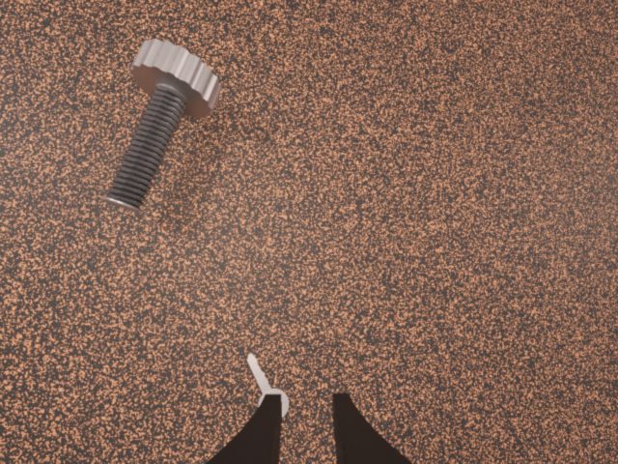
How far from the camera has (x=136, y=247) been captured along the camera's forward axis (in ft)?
0.652

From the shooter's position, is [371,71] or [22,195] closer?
[22,195]

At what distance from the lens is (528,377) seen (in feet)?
0.754

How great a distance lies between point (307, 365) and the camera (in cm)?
20.6

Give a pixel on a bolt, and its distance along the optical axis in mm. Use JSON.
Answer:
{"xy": [161, 115], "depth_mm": 181}

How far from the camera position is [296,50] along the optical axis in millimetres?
236

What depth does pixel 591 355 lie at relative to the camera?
0.241 metres

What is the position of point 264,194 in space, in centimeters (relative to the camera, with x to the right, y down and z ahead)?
(-3.0, -2.5, 21.7)

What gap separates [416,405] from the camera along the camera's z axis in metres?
0.214

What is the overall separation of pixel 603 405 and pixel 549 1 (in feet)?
1.095

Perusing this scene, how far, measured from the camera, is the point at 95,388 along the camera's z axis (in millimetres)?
184

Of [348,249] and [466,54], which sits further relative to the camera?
[466,54]

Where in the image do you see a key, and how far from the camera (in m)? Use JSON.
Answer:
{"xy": [266, 385], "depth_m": 0.197}

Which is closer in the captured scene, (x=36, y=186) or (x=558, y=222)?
(x=36, y=186)

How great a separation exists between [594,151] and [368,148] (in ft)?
0.649

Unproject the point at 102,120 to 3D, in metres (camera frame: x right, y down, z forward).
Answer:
(-0.132, -0.071, 0.206)

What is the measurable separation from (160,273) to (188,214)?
40mm

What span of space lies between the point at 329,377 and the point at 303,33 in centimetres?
24.3

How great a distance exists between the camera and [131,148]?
178mm
